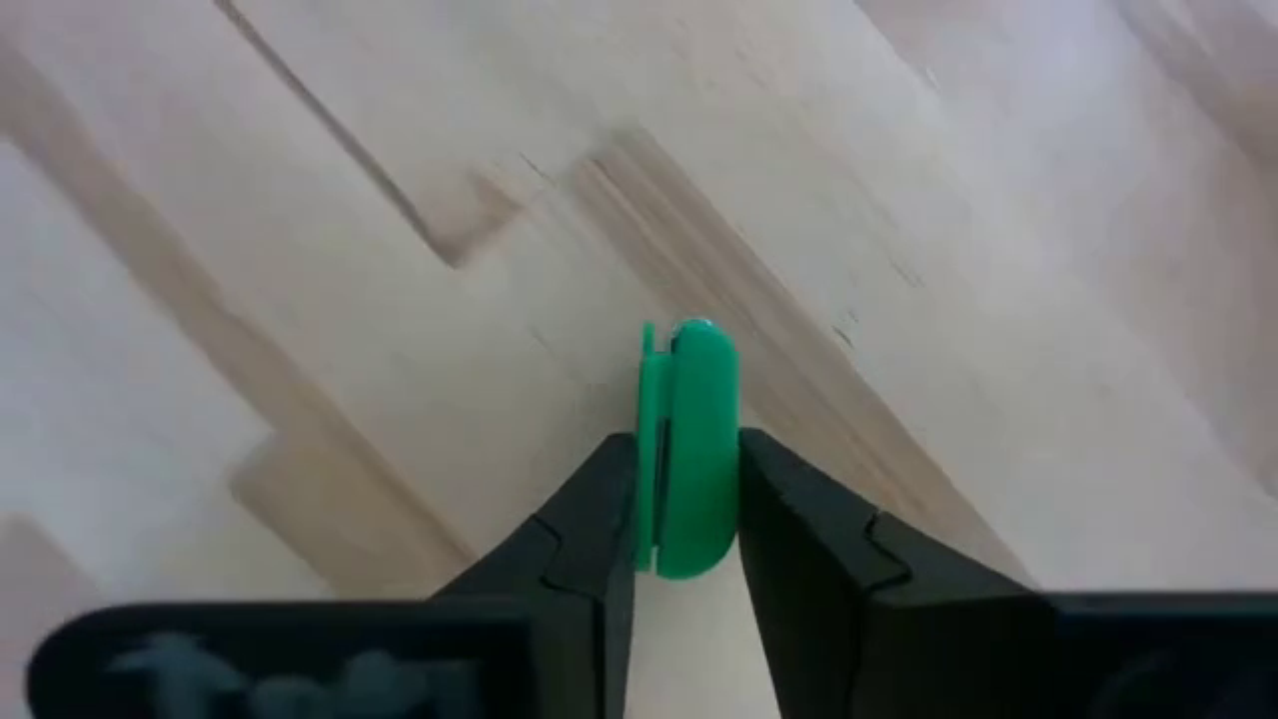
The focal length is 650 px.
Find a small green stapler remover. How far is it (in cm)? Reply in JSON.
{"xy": [689, 390], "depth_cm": 10.1}
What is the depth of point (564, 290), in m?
0.118
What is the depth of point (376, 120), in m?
0.117
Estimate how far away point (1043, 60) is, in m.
0.117
